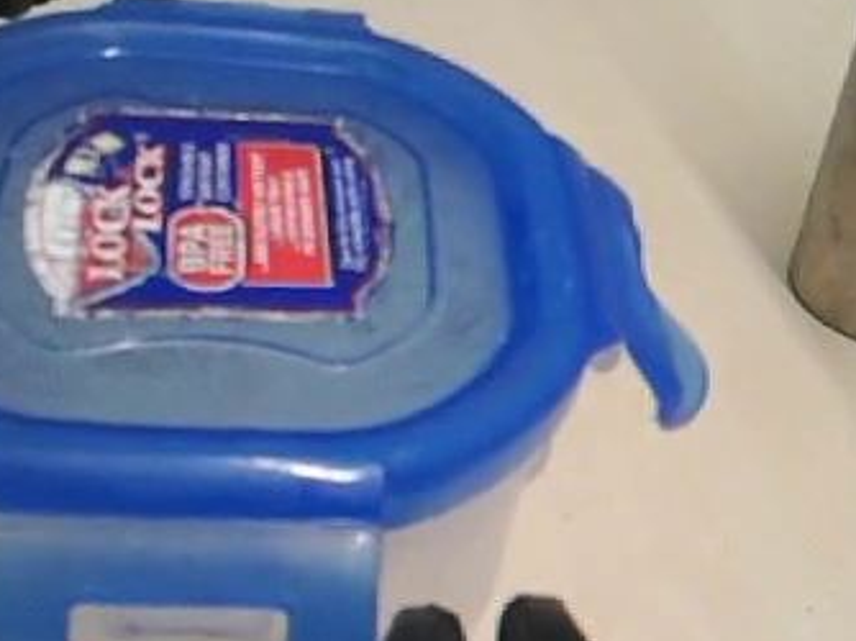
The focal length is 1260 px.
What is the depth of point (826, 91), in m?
0.525
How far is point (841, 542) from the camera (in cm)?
34.9
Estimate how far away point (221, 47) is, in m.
0.157
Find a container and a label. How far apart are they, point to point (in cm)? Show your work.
Container: at (219, 303), depth: about 12.5 cm
Label: at (162, 208), depth: about 13.5 cm
Difference in the image plane: about 1.3 cm
Depth difference = 13.5 - 12.5 = 1.0 cm
Total distance = sqrt(difference in the image plane^2 + depth difference^2) = sqrt(1.3^2 + 1.0^2) = 1.6 cm
